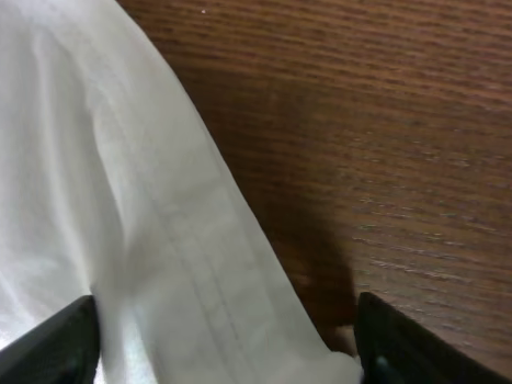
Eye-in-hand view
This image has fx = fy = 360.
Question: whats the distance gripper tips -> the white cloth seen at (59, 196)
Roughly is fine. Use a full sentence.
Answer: The gap from the gripper tips to the white cloth seen at (59, 196) is around 0.06 m.

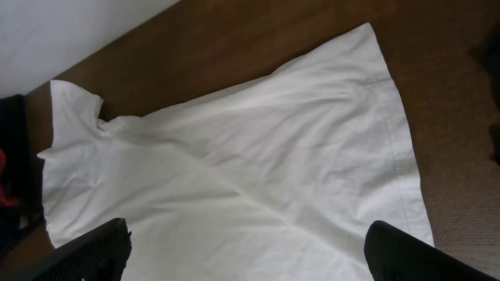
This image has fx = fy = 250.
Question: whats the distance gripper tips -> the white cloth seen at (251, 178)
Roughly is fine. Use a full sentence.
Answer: The gap from the gripper tips to the white cloth seen at (251, 178) is around 0.24 m.

